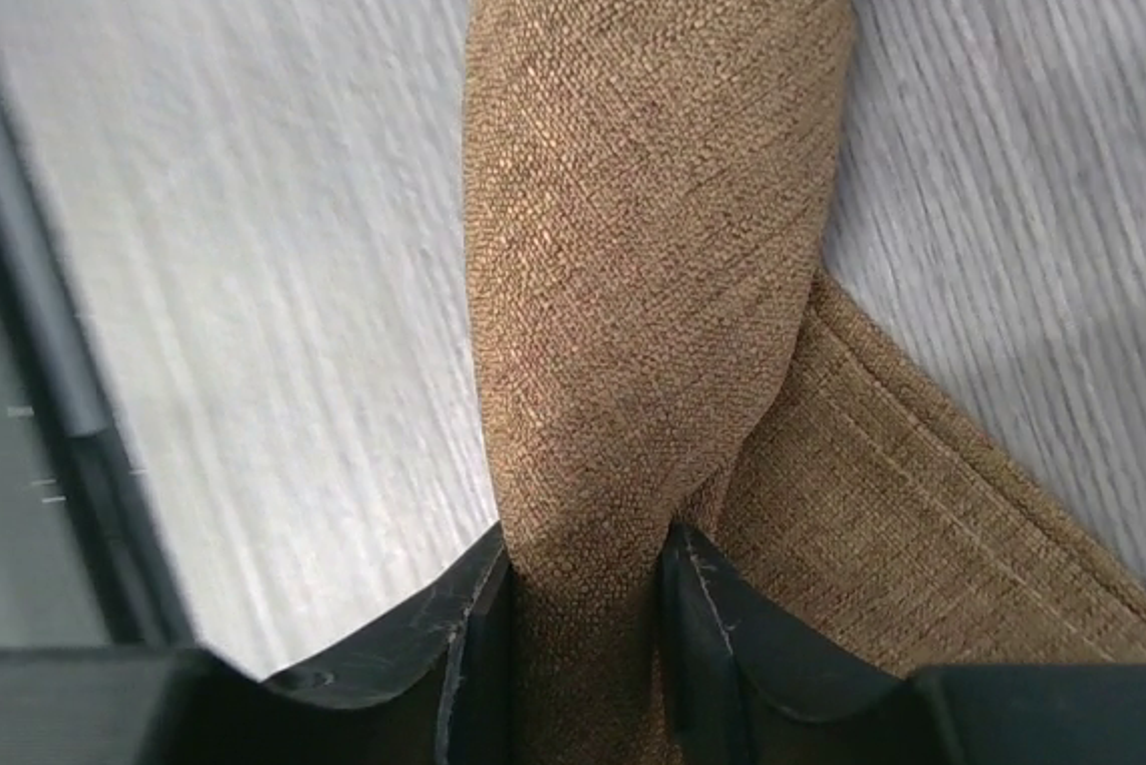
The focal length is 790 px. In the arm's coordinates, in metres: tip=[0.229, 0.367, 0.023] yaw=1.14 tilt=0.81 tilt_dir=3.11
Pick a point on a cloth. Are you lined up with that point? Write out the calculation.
Cloth: at (679, 368)
Where the gripper would land if lowered straight down: (618, 535)
Gap right in the picture ≈ 0.022 m
Gap up in the picture ≈ 0.036 m
Picture right, in the arm's axes = (cos(yaw), sin(yaw)) = (cos(1.14), sin(1.14)) = (0.418, 0.909)
Picture up, in the arm's axes = (-sin(yaw), cos(yaw)) = (-0.909, 0.418)
Move = gap right · picture right + gap up · picture up = 0.022 · (0.418, 0.909) + 0.036 · (-0.909, 0.418) = (-0.024, 0.035) m
New position = tip + move = (0.229, 0.367) + (-0.024, 0.035) = (0.205, 0.402) m
Length of the move = √((-0.024)² + 0.035²) = 0.042 m
Lined up (within 0.02 m)? 0.042 ≥ 0.02, so no
